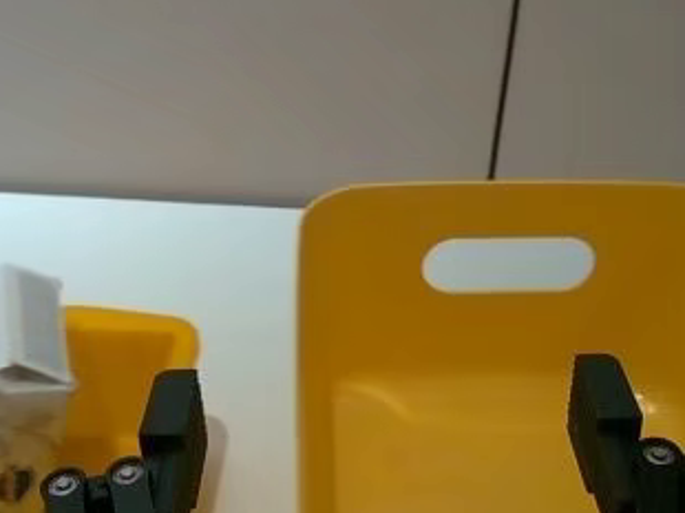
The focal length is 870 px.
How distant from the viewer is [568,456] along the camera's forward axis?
1.397 ft

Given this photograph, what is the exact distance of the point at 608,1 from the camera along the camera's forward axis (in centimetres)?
49.5

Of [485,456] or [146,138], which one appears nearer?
[485,456]

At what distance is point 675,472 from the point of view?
0.150 m

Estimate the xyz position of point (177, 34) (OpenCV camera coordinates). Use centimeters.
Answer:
(-9.8, -13.3, 51.9)

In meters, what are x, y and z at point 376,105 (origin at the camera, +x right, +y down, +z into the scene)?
(0.022, -0.095, 0.546)

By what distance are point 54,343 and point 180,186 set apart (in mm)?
278

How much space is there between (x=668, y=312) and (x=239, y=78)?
11.23 inches

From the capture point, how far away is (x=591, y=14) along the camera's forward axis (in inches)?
19.77

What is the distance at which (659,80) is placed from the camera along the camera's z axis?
1.724 ft

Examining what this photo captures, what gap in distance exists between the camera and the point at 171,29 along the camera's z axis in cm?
51.8

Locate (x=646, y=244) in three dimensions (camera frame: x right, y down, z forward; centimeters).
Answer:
(14.6, -0.6, 41.6)

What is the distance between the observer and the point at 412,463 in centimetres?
41.9

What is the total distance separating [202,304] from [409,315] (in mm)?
136

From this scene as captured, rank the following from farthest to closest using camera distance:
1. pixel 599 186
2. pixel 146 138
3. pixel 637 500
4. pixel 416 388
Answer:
pixel 146 138
pixel 416 388
pixel 599 186
pixel 637 500

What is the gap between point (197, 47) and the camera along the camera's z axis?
525 mm

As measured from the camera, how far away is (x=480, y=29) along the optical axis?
0.512m

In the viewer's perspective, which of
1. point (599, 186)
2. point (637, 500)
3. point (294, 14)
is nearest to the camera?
point (637, 500)

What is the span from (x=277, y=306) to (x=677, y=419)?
0.737 feet

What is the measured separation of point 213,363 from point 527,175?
0.248 metres

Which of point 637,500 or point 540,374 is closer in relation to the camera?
point 637,500

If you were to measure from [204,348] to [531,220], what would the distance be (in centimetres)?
19.1

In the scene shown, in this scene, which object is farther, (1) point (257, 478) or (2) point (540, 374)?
(2) point (540, 374)
